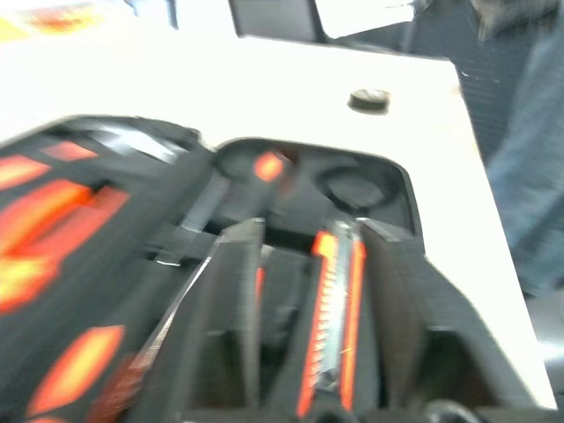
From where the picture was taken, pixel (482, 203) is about 0.25m away.
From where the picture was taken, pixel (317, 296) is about 0.16m away.
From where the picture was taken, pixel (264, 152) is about 0.26m away.
